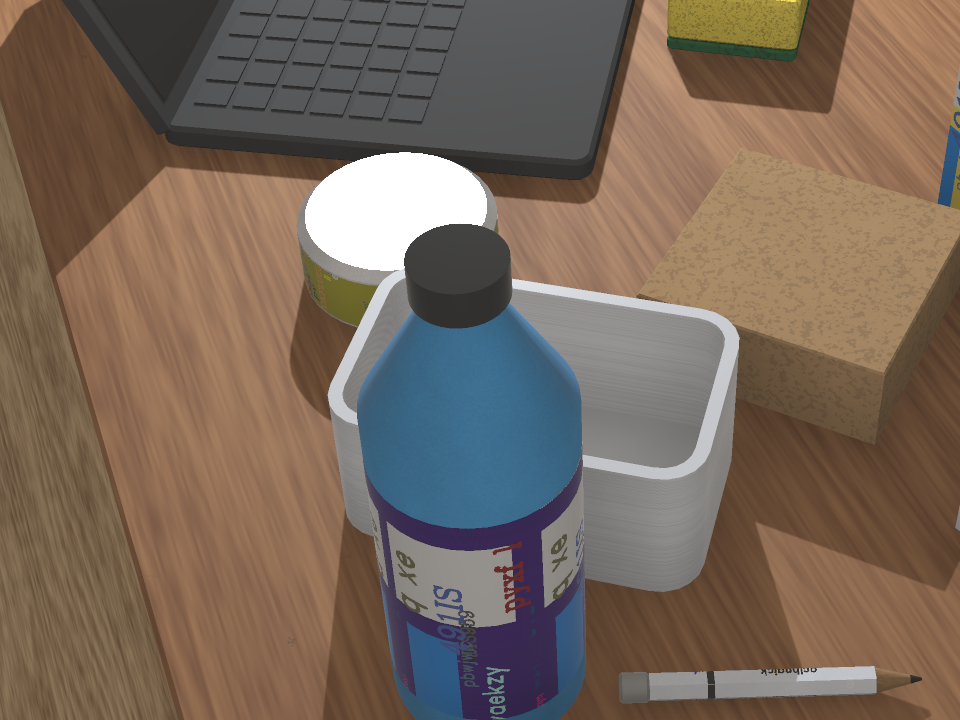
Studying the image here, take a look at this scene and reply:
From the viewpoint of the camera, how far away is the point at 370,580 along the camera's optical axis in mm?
679

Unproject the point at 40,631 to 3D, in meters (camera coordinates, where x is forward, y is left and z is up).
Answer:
(1.600, 0.382, -0.236)

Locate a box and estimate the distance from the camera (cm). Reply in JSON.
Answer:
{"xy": [816, 286], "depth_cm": 72.1}

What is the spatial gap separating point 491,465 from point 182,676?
0.182m

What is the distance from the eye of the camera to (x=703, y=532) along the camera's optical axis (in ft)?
2.163

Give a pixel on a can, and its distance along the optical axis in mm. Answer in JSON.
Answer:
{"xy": [380, 223], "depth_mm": 769}

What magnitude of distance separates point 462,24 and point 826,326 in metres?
0.292

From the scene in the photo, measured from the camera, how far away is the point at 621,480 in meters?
0.630

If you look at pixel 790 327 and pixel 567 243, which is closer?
pixel 790 327

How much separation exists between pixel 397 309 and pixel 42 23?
1.130ft

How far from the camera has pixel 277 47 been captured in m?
0.902

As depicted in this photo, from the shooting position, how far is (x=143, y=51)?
855 mm

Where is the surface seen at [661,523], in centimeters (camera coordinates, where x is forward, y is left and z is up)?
(64.1, -6.3, -5.7)

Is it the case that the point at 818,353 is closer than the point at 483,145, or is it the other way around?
the point at 818,353

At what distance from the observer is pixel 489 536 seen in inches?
21.58

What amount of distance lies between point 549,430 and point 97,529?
1208mm

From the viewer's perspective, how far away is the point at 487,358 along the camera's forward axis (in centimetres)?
52.3

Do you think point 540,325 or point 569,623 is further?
point 540,325

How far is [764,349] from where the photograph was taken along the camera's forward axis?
0.708 metres
